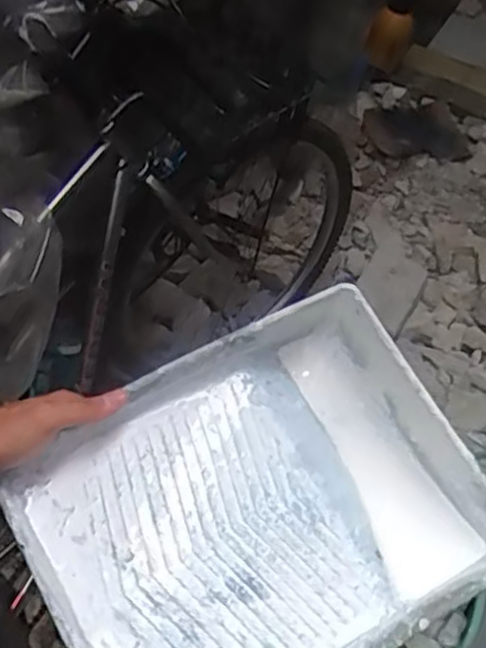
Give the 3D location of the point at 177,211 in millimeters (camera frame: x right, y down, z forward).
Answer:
(-115, -197, 1242)

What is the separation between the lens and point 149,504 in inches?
23.09

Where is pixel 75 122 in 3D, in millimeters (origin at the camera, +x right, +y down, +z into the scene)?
(-246, -296, 1047)

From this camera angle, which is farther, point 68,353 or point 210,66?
point 68,353

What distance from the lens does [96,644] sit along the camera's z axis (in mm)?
526

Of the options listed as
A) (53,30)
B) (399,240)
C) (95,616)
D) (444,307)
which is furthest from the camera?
(399,240)

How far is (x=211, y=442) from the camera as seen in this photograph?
62.0 cm

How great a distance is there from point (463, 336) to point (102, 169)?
1.12 metres

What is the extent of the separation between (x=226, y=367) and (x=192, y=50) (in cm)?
44.8

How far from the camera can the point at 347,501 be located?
617 mm

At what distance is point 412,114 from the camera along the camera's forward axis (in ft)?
7.75

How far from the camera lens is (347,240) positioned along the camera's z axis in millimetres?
1993

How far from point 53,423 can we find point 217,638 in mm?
207

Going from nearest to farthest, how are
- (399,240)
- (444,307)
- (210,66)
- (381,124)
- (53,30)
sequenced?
(210,66)
(53,30)
(444,307)
(399,240)
(381,124)

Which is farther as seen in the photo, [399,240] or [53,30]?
[399,240]

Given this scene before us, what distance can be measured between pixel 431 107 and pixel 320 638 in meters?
2.09

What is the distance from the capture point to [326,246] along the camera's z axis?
1.92 m

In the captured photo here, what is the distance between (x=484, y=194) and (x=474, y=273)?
0.33 metres

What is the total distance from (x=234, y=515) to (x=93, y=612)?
0.13 meters

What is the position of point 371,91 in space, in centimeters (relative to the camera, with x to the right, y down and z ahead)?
(45.5, -82.1, 249.6)

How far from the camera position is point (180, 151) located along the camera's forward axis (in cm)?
122.4

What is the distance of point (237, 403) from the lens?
0.64 metres

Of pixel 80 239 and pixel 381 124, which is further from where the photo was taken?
pixel 381 124
